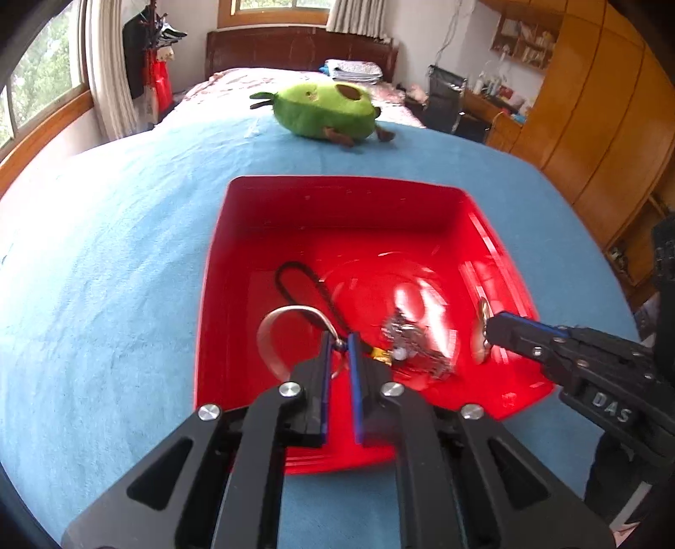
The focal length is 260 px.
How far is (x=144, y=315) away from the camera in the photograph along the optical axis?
18.8cm

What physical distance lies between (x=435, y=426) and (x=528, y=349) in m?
0.08

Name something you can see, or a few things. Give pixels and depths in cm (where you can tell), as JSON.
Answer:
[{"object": "gold bead", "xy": [380, 357]}, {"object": "black cord", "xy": [295, 275]}, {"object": "blurred silver chain", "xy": [416, 342]}, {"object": "red tray", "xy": [220, 270], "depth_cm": 18.5}, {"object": "silver bangle", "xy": [265, 334]}, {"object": "blue-covered desk", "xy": [106, 262]}]

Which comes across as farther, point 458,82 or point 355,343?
point 458,82

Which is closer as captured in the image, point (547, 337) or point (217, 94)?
point (547, 337)

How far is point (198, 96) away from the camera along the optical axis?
139.7 cm

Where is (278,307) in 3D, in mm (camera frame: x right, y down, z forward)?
(-52, 25, 219)

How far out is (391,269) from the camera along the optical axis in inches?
10.33

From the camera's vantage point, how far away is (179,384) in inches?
6.42

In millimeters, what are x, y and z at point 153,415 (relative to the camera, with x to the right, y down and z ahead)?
(-145, 107, 144)

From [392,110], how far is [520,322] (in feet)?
6.22

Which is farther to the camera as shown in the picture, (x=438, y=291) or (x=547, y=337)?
(x=438, y=291)

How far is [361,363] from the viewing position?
101 millimetres

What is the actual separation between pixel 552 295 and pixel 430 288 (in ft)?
0.70

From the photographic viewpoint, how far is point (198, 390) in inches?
4.52

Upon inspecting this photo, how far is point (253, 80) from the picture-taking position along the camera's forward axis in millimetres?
1548

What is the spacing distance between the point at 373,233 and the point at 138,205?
31.7 cm

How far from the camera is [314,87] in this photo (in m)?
0.34
